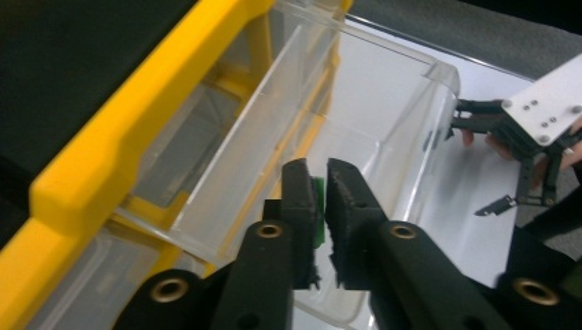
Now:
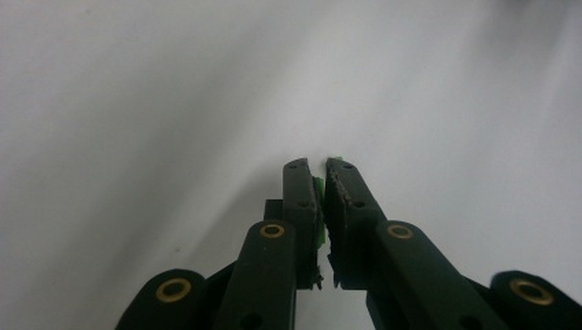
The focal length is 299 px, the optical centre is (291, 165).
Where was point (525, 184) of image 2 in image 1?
hidden
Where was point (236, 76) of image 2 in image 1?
hidden
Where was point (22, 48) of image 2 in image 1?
hidden
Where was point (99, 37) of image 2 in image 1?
hidden
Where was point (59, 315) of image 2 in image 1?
out of view
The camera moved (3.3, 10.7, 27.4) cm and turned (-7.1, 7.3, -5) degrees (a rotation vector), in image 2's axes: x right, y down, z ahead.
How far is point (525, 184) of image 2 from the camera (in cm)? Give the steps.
Same point in image 1: hidden, so can't triangulate
Depth by eye ~ 13.7 cm
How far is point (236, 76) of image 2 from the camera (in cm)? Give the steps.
Same point in image 1: hidden, so can't triangulate
Depth by eye ~ 12.8 cm
